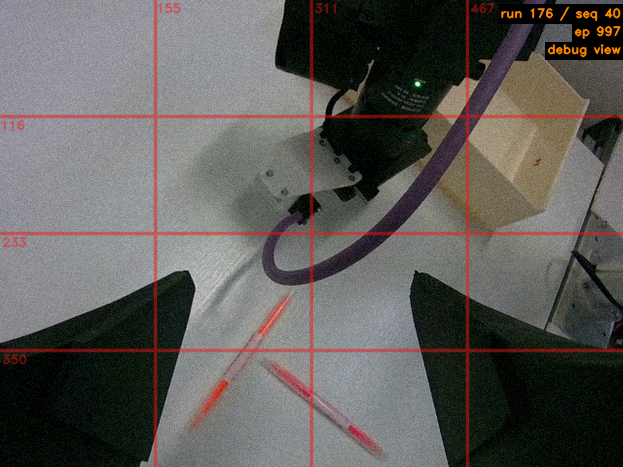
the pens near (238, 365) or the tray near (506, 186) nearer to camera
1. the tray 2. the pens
2
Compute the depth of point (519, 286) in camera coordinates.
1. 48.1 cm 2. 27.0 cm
1
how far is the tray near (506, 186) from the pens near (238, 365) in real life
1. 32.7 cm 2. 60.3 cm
1
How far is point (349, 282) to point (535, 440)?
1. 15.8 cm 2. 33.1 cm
2
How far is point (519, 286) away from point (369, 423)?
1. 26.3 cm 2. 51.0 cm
1
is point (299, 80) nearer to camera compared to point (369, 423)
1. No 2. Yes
1
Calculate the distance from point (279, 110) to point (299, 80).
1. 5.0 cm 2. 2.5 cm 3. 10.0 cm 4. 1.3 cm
1
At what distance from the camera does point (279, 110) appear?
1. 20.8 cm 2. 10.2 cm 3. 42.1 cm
3
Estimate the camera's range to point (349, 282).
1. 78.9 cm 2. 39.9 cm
2
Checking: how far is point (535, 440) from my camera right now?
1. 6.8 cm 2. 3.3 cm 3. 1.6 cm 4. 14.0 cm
1
